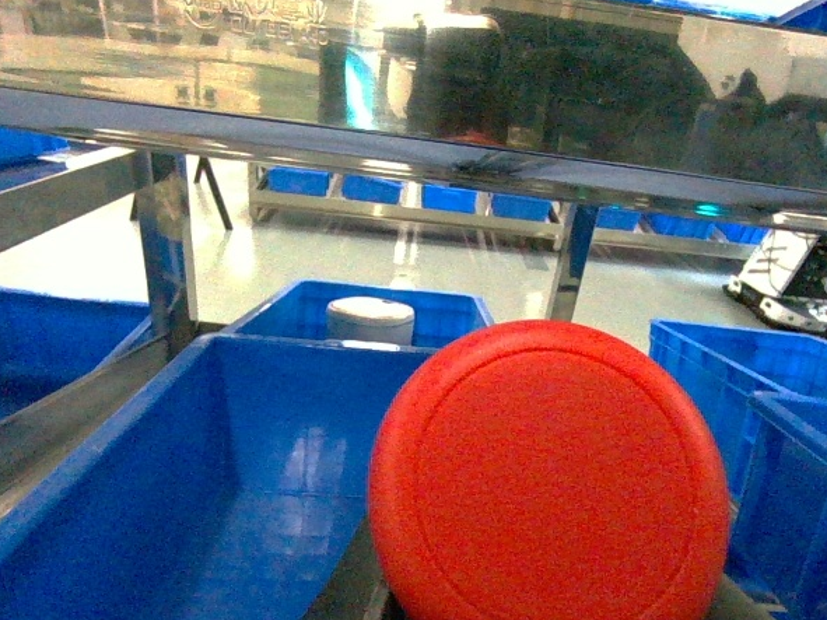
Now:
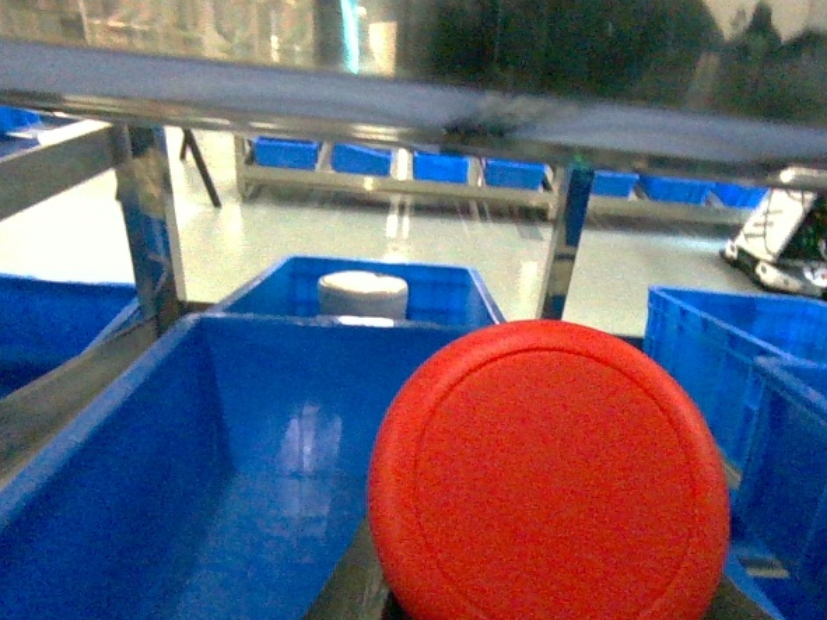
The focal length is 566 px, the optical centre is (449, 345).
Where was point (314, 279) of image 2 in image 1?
[323, 303]
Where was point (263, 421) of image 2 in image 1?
[270, 441]
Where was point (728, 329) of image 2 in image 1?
[727, 363]
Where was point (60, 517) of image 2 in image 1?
[77, 525]
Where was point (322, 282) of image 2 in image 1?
[331, 306]
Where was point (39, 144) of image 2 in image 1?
[67, 168]
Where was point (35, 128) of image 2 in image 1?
[64, 152]
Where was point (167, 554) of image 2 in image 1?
[172, 568]
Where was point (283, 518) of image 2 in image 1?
[286, 536]
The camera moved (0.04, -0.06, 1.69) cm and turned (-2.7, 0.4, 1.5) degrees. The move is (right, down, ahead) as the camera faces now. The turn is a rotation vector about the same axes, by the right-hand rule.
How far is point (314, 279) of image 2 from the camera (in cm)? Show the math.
Same point in image 1: (323, 303)
Lens distortion: small
Corrected for the turn = (323, 303) rotated by (2.7, -0.4, -1.5) degrees = (317, 279)
Shift in x = 317 - 314 = 3 px, too small to triangulate
Depth ≈ 97.2 cm
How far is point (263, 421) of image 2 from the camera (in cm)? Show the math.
Same point in image 1: (270, 441)
Lens distortion: small
Corrected for the turn = (270, 441) rotated by (2.7, -0.4, -1.5) degrees = (269, 419)
Shift in x = 269 - 263 = 6 px, too small to triangulate
Depth ≈ 57.1 cm
